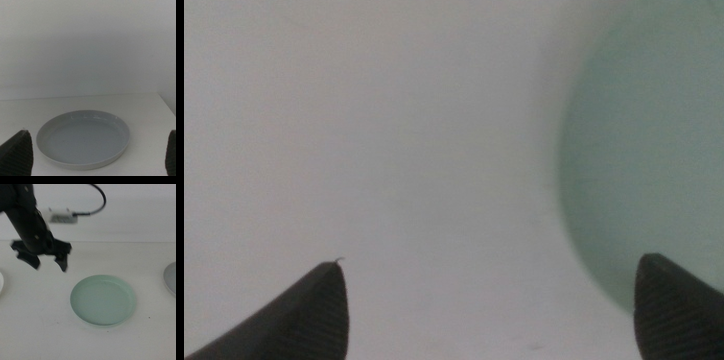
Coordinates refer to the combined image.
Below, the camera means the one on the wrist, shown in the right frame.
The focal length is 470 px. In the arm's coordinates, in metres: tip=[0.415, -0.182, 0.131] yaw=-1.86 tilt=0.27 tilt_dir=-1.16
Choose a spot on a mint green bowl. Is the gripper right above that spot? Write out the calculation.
Mint green bowl: pixel (695, 141)
Spot straight below the gripper: (436, 195)
Gap right in the image ≈ 0.132 m
Gap up in the image ≈ 0.019 m
Image right, in the arm's axes = (cos(yaw), sin(yaw)) = (cos(-1.86), sin(-1.86)) = (-0.285, -0.958)
Image up, in the arm's axes = (-sin(yaw), cos(yaw)) = (0.958, -0.285)
Move = gap right · image right + gap up · image up = 0.132 · (-0.285, -0.958) + 0.019 · (0.958, -0.285) = (-0.019, -0.132) m
Goal = tip + move = (0.415, -0.182) + (-0.019, -0.132) = (0.396, -0.314) m
Length of the move = √((-0.019)² + (-0.132)²) = 0.133 m
Lined up (within 0.02 m)? 0.133 ≥ 0.02, so no
